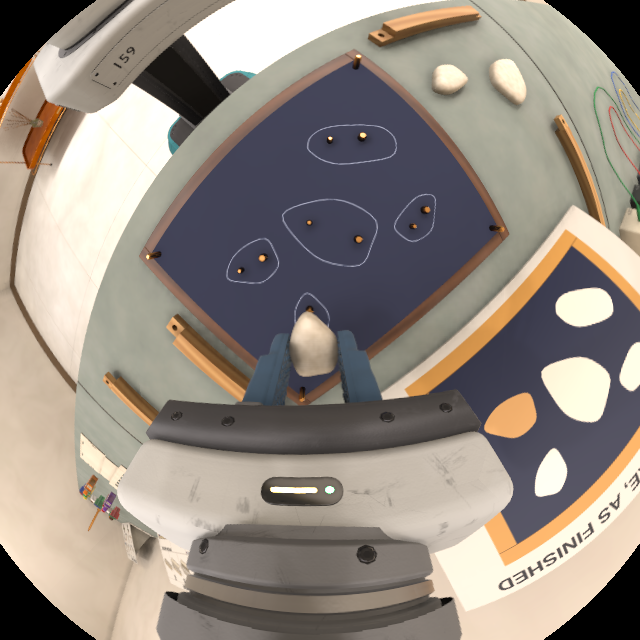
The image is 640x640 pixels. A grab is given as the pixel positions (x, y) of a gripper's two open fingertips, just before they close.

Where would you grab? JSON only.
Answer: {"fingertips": [[409, 11], [454, 35]]}

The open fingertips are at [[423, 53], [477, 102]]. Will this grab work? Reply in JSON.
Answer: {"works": true}

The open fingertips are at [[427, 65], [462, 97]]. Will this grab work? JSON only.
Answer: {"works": true}

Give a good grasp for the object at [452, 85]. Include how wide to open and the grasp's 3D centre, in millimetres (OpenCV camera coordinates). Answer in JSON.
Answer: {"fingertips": [[425, 64], [462, 99]], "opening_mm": 53, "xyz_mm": [128, -245, 125]}

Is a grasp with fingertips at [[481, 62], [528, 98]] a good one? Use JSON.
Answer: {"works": true}

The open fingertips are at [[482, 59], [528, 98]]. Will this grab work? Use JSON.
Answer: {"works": true}

